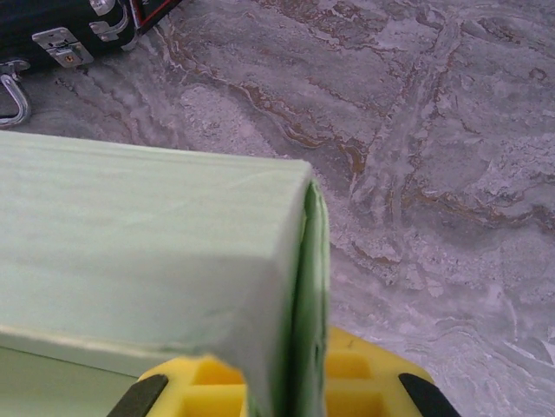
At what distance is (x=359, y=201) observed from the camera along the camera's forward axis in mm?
275

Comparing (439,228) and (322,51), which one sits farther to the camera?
(322,51)

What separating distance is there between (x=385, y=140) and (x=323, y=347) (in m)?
0.240

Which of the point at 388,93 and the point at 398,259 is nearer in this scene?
the point at 398,259

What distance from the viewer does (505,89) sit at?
0.289 meters

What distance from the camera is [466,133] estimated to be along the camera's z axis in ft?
0.929

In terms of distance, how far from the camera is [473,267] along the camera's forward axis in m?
0.265

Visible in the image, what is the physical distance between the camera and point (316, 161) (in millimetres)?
281

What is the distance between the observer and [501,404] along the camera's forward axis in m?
0.249

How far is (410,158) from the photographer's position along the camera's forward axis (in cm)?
28.0

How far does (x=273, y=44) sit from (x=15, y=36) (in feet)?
0.640

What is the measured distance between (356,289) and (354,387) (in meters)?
0.212

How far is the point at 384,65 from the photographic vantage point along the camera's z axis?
11.57 inches

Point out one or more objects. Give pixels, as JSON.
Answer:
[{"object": "box", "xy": [147, 216]}]

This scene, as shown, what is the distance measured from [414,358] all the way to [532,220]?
0.481ft

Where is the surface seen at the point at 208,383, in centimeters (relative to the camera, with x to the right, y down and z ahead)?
(-1.5, 3.6, 7.0)

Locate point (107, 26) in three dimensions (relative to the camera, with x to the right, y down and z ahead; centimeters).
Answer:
(-13.0, -13.9, 25.6)
